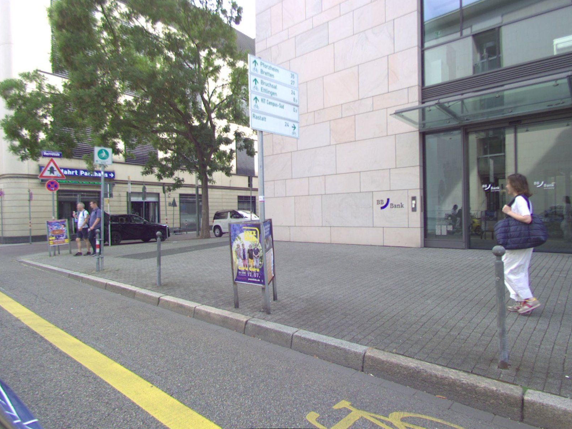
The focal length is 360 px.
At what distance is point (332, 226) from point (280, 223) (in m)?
2.42

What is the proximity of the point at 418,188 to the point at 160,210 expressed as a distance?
82.1 feet

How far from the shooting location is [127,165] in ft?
92.8

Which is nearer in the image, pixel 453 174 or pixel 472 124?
pixel 472 124

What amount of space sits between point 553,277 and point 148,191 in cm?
2965

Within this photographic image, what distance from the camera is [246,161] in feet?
130

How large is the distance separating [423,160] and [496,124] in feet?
6.60

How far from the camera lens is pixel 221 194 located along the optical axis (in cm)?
3635

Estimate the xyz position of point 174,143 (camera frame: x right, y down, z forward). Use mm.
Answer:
(-5787, -3581, 18567)

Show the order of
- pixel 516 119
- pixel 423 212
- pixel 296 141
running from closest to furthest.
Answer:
1. pixel 516 119
2. pixel 423 212
3. pixel 296 141

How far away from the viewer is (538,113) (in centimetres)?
876

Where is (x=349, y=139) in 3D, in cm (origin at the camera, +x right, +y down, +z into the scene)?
(211, -244, 1192)

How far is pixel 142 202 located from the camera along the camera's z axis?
29.5 metres

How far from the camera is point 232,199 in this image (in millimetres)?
37724

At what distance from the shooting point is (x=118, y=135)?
1708 centimetres

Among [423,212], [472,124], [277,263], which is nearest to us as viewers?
[277,263]

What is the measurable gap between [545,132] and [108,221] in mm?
25697

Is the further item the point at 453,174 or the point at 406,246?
the point at 453,174

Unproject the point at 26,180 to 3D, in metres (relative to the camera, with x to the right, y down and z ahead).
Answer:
(-16.62, -2.11, 22.80)

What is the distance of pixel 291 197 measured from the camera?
13.6 m

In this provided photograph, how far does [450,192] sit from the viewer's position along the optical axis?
1061 inches

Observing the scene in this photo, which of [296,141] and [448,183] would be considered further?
[448,183]

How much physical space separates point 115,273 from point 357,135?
819cm
